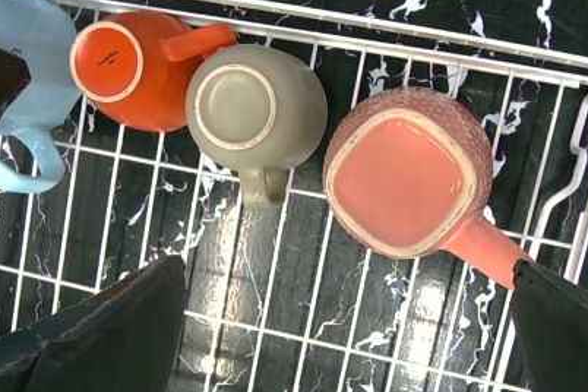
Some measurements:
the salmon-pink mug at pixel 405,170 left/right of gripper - right
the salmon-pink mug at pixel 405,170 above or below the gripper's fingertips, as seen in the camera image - above
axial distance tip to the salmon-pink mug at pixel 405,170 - 6.0 centimetres
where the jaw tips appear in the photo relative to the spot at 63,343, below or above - above
